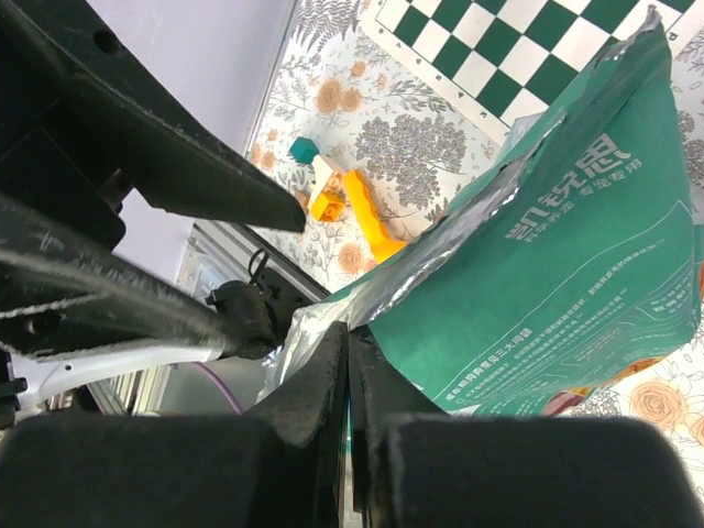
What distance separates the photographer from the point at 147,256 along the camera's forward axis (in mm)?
822

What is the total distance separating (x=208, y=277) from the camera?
0.815 meters

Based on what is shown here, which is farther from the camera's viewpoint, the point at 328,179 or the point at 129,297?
the point at 328,179

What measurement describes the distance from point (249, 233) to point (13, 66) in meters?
0.609

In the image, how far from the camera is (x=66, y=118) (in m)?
0.155

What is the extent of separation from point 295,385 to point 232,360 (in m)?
0.700

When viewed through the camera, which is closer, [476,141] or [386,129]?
[476,141]

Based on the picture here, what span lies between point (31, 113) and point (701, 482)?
0.491 metres

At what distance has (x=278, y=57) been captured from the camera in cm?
72.8

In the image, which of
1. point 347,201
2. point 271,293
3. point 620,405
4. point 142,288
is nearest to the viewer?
point 142,288

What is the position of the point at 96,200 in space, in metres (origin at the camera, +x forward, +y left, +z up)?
(0.171, 0.092, 0.023)

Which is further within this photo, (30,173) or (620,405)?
(620,405)

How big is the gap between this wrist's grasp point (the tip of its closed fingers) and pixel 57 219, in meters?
0.106

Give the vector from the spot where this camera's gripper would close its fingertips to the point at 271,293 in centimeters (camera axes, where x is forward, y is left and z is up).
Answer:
(53.2, 11.5, -2.2)

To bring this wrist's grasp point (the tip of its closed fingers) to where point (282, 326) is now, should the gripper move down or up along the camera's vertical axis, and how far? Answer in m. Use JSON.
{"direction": "down", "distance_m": 0.058}

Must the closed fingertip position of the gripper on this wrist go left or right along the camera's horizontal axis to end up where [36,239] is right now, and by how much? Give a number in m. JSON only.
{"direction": "left", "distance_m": 0.078}

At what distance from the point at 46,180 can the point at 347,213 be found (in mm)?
470

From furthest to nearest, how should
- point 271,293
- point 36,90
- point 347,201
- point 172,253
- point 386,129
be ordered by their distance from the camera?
1. point 172,253
2. point 271,293
3. point 347,201
4. point 386,129
5. point 36,90

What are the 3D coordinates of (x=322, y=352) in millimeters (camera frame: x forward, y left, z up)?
(111, 7, -21)

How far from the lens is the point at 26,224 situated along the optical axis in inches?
4.67

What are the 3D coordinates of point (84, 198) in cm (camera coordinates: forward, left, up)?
(16.7, 9.4, 2.3)

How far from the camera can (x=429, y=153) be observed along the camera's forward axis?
53.7 centimetres

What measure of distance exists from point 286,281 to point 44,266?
54.9 centimetres

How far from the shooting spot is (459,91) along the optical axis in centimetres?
51.2

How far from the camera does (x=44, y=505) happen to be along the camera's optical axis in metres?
0.030

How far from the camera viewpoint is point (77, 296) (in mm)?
139

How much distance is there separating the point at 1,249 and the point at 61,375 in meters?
0.384
